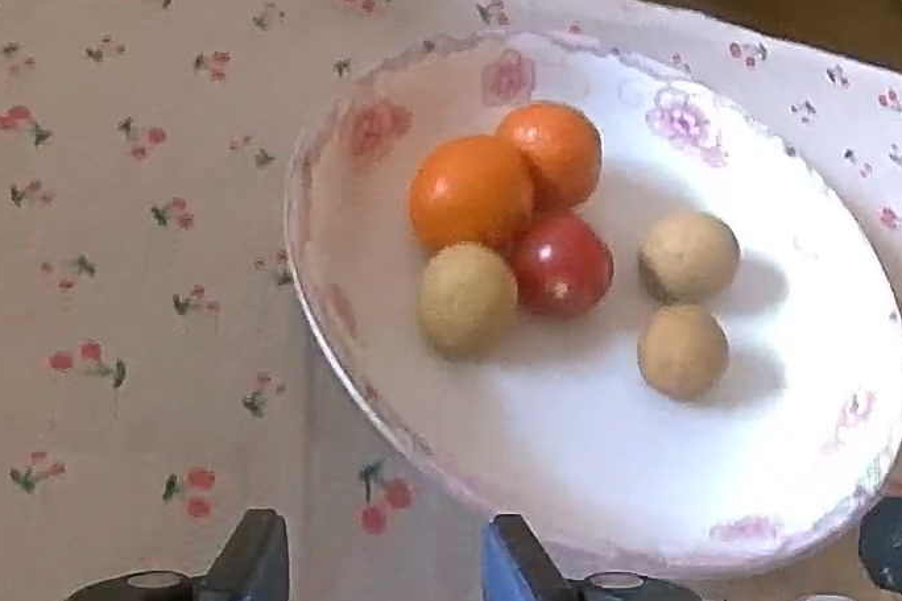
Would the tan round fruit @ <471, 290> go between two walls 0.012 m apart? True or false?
false
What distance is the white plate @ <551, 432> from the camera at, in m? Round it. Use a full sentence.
The white plate @ <551, 432> has a depth from the camera of 0.26 m.
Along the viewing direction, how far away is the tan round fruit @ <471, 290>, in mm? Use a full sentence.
The z-distance from the camera to the tan round fruit @ <471, 290> is 250 mm.
